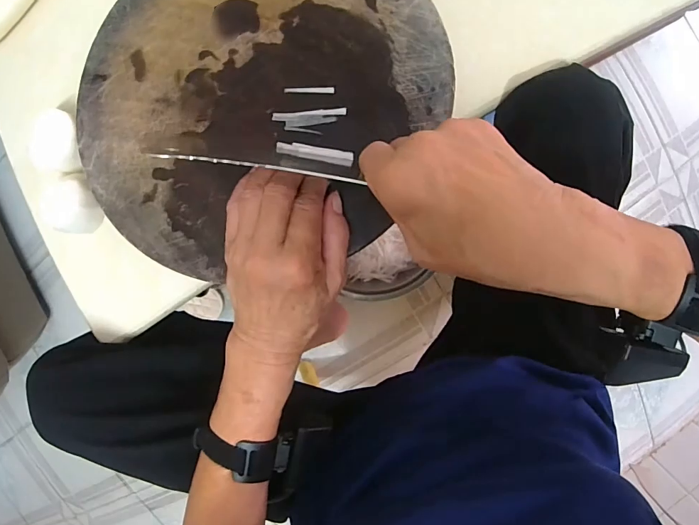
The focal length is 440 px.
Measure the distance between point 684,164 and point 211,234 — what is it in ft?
3.330

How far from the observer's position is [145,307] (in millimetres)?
374

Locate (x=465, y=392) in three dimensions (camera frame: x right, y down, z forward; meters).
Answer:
(0.101, 0.111, 0.358)

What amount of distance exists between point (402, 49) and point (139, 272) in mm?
295

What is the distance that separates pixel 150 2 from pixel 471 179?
12.21 inches

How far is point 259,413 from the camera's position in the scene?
11.83 inches

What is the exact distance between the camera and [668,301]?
0.179 metres

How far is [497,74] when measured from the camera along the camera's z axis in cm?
33.2

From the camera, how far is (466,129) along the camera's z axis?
0.206 m

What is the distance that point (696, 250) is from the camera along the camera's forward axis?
0.179m

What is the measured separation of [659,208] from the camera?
803 millimetres

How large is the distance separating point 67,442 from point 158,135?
0.287 m

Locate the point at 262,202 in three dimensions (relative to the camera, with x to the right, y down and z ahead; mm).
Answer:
(-55, -38, 271)

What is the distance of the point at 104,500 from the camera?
95.3 centimetres

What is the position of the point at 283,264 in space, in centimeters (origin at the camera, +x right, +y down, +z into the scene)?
(-4.0, 0.1, 26.2)

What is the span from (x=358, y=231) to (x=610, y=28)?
32.1cm

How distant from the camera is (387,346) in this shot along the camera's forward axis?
84.7cm

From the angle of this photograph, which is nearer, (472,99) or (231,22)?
(231,22)

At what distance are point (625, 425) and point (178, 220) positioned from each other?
1.089 m

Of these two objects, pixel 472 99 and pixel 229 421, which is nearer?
pixel 229 421
